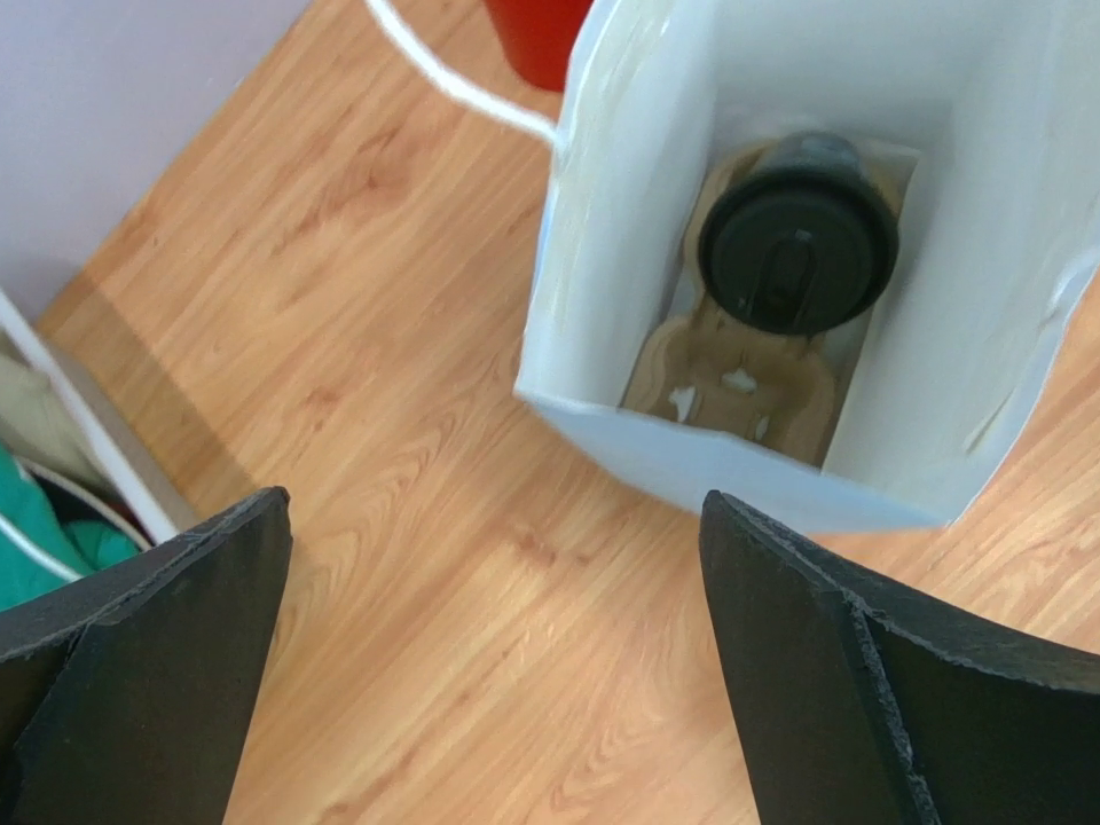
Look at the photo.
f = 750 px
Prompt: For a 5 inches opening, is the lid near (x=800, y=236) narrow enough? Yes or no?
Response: Yes.

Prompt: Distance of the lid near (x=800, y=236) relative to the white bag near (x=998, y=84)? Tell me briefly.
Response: Roughly 3.6 inches in a straight line.

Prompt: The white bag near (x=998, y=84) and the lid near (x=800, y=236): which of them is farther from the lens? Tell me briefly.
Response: the lid

